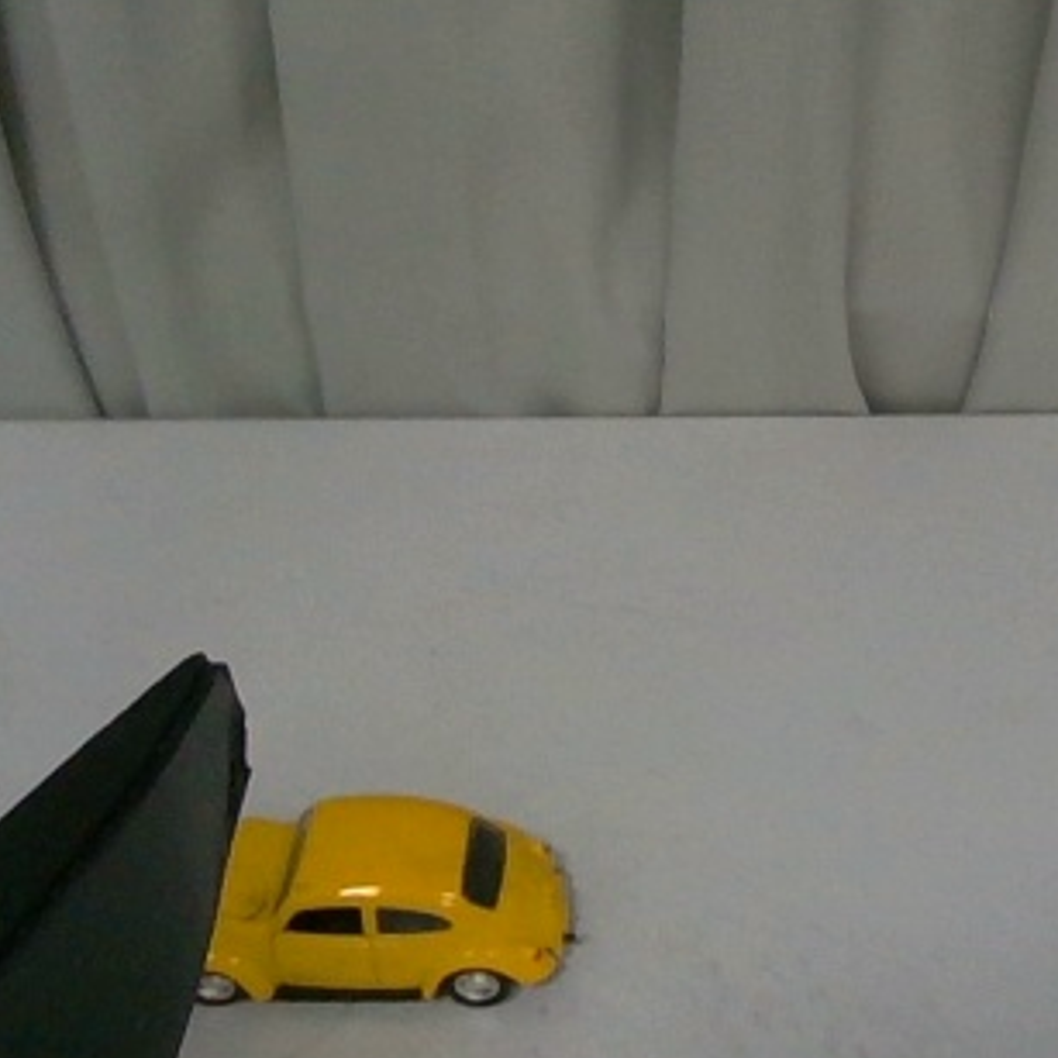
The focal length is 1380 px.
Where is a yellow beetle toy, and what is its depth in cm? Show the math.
Pixel: (380, 901)
Edge pixels: (385, 797), (385, 994)
Span in pixels = 994 − 797 = 197 px
True span ≈ 4.7 cm
Distance from the camera = focal length × true span ÷ span in pixels = 1380 × 4.7 ÷ 197 = 32.9 cm
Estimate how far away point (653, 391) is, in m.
0.558
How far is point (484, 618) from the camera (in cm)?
46.9
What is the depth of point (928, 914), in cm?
36.6
